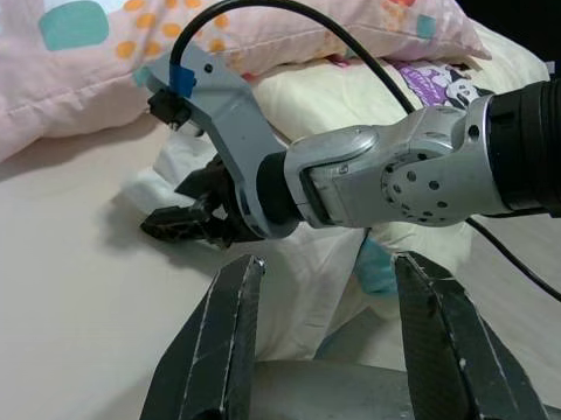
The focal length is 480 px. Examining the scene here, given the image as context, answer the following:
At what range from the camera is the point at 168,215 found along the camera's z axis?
0.339 m

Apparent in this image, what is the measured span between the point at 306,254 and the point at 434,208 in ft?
0.523

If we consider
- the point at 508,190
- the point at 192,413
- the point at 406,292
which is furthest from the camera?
the point at 508,190

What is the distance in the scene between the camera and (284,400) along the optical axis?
0.328 m

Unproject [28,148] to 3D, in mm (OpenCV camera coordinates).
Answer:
(-204, -50, 385)

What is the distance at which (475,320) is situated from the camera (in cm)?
8.0

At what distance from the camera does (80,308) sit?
307mm

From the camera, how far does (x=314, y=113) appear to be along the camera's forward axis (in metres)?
0.480

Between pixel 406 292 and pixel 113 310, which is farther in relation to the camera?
pixel 113 310

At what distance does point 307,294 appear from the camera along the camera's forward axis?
1.264 ft

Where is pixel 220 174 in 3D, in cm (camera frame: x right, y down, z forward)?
(-4.0, -2.4, 31.6)

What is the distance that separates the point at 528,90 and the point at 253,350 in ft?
0.609

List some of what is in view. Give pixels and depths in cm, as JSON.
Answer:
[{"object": "pink patterned pillow", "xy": [168, 20], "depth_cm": 38.8}]

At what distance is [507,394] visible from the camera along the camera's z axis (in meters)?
0.068

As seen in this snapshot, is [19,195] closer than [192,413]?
No

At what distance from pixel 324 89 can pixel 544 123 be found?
0.328 metres

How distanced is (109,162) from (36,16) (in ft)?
0.392

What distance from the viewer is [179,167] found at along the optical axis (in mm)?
361
